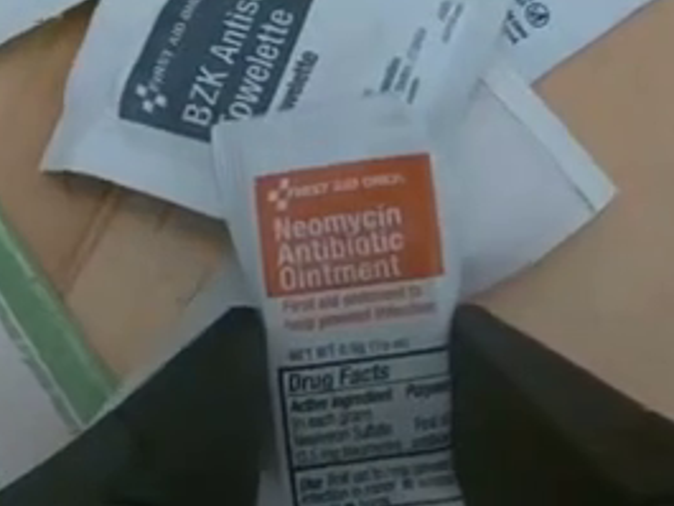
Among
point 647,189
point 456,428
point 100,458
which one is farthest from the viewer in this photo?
point 647,189

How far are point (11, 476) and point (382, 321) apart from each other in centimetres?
5.1

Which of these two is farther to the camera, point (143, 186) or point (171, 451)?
point (143, 186)

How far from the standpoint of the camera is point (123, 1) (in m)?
0.12

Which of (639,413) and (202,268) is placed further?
(202,268)

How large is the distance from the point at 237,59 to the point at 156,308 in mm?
37

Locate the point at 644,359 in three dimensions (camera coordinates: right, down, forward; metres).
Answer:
(0.041, 0.014, 0.116)

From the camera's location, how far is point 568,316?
4.55 inches

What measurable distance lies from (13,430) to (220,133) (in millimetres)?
46

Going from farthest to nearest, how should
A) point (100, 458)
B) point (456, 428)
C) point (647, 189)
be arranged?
point (647, 189)
point (456, 428)
point (100, 458)

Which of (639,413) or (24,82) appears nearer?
(639,413)

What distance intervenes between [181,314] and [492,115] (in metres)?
0.05

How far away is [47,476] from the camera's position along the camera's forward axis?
62 millimetres

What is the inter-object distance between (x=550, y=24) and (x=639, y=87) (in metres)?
0.02

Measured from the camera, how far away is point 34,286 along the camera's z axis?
0.11 metres

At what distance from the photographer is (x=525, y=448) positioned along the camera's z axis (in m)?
0.08

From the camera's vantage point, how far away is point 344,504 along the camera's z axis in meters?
0.10

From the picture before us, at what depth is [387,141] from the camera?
0.10 meters

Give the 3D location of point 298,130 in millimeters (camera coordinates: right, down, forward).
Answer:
(-5, -15, 103)

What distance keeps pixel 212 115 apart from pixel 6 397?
0.152 feet

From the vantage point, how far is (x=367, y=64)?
11.7 centimetres

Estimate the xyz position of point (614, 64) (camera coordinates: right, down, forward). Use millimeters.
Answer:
(41, -28, 123)

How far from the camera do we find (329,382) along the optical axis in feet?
0.33
